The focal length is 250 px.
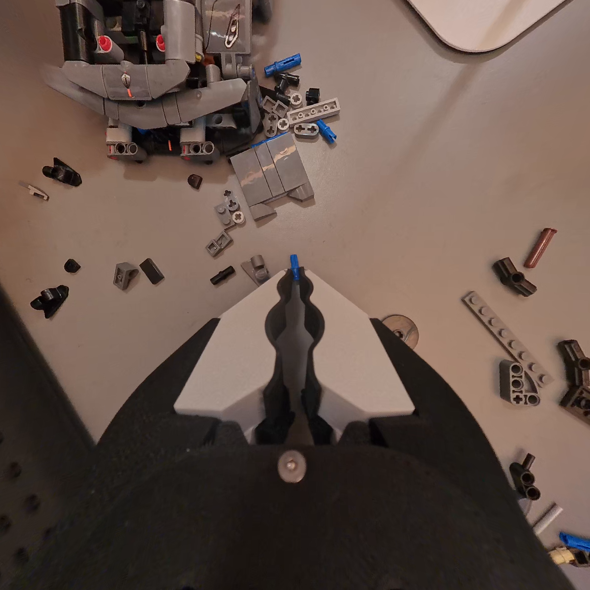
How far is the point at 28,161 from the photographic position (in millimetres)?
174

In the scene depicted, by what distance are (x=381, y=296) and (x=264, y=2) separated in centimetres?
19.3

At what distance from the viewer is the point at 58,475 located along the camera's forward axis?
0.15 meters

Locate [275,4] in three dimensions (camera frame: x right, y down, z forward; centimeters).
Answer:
(-1.3, -19.1, 16.2)

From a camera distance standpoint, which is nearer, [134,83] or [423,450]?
[423,450]

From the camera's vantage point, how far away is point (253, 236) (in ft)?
0.52

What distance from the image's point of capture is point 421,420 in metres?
0.06

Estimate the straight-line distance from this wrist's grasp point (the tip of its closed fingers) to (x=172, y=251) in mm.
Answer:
83

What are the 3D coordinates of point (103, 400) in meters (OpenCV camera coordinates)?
(-0.127, 0.070, 0.164)

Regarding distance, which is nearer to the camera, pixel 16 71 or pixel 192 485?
pixel 192 485

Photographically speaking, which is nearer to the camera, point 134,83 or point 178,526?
point 178,526

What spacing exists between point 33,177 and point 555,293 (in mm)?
343

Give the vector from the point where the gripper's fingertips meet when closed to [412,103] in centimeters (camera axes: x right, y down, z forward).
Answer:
(7.2, -10.4, 0.0)

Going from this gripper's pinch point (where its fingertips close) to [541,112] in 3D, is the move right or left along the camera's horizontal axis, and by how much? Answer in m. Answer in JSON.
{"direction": "right", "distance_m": 0.145}

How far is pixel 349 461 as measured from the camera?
0.165 ft

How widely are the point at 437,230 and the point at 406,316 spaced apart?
55 mm

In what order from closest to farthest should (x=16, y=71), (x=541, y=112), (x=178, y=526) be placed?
(x=178, y=526) → (x=541, y=112) → (x=16, y=71)

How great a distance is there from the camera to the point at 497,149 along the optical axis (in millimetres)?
147

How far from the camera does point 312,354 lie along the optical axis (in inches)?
3.14

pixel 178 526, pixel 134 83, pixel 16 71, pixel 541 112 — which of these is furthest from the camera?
pixel 16 71

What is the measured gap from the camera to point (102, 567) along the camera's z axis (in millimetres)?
38

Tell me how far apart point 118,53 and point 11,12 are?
14.4 centimetres

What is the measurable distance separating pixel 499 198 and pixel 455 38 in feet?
0.33

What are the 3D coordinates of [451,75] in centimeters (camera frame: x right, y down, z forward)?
(9.6, -13.4, 15.1)

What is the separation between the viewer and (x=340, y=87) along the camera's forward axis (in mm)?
157

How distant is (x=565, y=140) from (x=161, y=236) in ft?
0.83

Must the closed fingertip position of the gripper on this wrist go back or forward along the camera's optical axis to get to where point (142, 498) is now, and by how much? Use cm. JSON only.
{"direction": "back", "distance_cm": 10.8}
